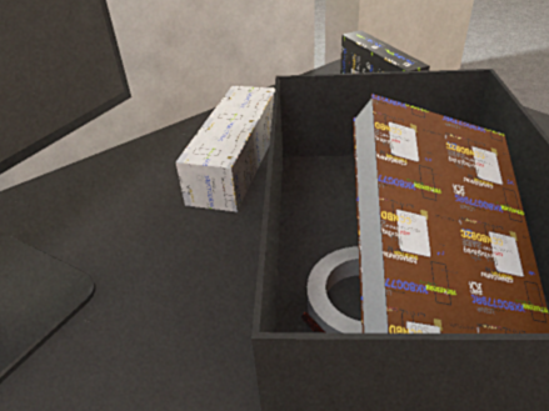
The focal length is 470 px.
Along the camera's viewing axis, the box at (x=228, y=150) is 54.8 centimetres out.
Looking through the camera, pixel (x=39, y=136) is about 45.2 centimetres away.
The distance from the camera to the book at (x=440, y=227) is 37.2 centimetres.
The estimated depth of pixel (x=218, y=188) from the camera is 54.4 centimetres.
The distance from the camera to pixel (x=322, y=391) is 31.4 centimetres.
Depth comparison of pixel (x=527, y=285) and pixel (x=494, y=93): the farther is pixel (x=494, y=93).
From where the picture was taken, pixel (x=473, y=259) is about 36.9 centimetres away.
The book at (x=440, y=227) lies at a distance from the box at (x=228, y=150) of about 27.0 centimetres.
